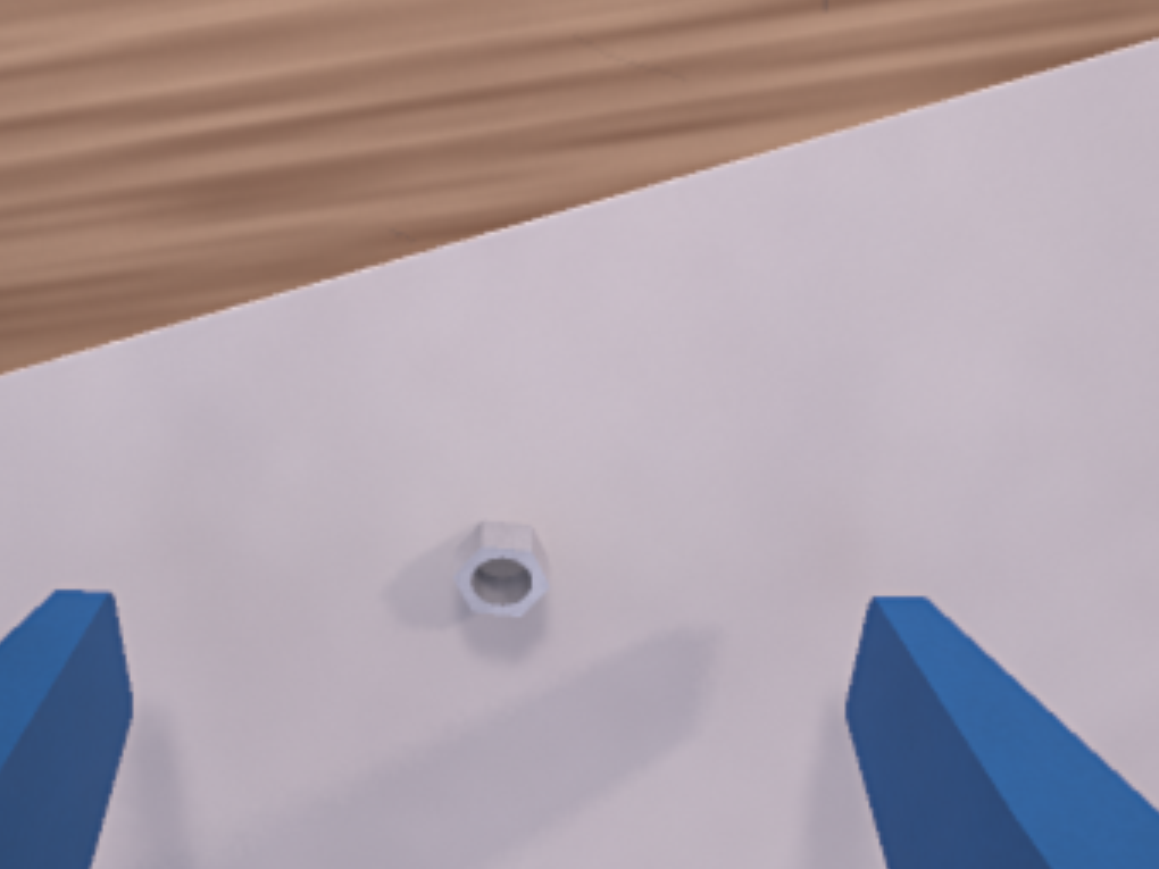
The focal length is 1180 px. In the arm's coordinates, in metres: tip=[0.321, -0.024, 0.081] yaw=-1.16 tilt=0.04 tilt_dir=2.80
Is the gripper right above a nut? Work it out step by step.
Nut: at (502, 587)
Going straight down, the gripper lands at: (496, 610)
Error right in the image ≈ 0.001 m
Error up in the image ≈ 0.001 m
Image right, in the arm's axes = (cos(yaw), sin(yaw)) = (cos(-1.16), sin(-1.16)) = (0.399, -0.917)
Image up, in the arm's axes = (-sin(yaw), cos(yaw)) = (0.917, 0.399)
Move = error right · image right + error up · image up = 0.001 · (0.399, -0.917) + 0.001 · (0.917, 0.399) = (0.001, -0.001) m
New position = tip + move = (0.321, -0.024) + (0.001, -0.001) = (0.322, -0.025) m
Length of the move = √(0.001² + (-0.001)²) = 0.001 m
Lined up (within 0.02 m)? 0.001 < 0.02, so yes
